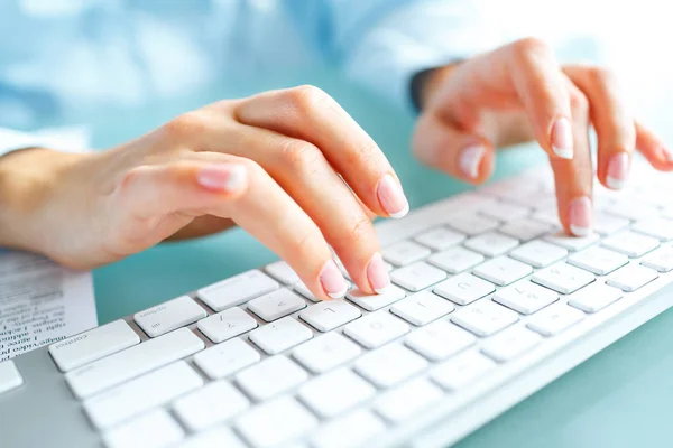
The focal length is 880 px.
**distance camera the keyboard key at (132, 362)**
around 236 mm

